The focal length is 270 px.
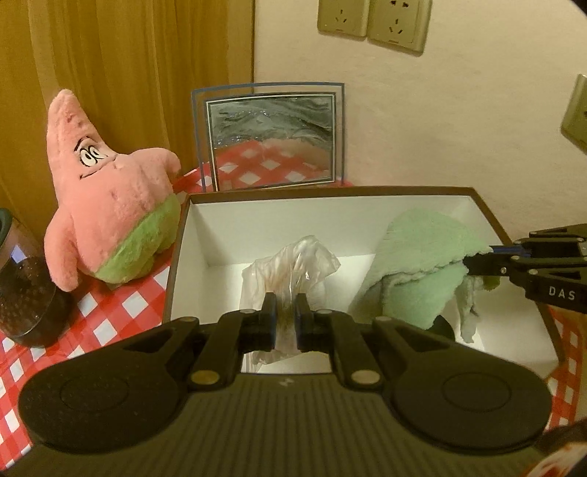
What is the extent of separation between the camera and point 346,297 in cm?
31.3

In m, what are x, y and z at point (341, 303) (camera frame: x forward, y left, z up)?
(0.308, -0.064, -0.084)

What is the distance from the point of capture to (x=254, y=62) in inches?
18.05

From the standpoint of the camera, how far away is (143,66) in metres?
0.298

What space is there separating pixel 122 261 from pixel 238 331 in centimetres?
24.1

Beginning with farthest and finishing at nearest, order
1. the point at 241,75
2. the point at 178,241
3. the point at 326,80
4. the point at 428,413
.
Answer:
1. the point at 241,75
2. the point at 326,80
3. the point at 178,241
4. the point at 428,413

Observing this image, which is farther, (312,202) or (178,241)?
(312,202)

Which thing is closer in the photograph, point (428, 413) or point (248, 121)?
point (428, 413)

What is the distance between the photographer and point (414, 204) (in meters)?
0.292

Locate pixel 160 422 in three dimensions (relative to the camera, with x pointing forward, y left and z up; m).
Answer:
(0.041, 0.026, -0.039)

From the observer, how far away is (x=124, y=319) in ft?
0.895

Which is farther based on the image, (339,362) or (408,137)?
(408,137)

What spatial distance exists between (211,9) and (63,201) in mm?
359

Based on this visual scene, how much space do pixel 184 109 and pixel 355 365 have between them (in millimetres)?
453

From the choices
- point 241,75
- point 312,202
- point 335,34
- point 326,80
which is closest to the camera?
point 312,202

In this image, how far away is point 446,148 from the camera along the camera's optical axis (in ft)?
1.080

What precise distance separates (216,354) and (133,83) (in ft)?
1.283

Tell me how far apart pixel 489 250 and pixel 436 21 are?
29.0cm

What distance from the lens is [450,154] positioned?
12.99 inches

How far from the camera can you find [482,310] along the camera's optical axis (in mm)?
269

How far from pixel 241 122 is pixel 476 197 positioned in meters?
0.325

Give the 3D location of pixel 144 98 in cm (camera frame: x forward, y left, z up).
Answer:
(33.0, 21.1, 19.8)

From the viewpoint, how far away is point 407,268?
0.585ft
